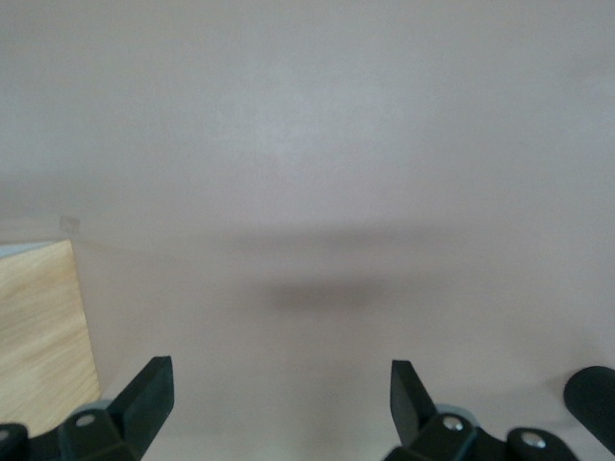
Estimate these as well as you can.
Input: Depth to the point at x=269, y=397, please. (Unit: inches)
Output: 22.5 in
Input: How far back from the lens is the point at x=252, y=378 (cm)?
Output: 56.7 cm
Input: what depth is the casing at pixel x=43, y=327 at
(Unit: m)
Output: 0.477 m
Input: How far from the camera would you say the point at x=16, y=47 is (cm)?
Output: 49.8 cm
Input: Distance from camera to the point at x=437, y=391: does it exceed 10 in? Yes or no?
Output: Yes
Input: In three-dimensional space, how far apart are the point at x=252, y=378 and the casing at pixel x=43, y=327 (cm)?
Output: 29.0 cm
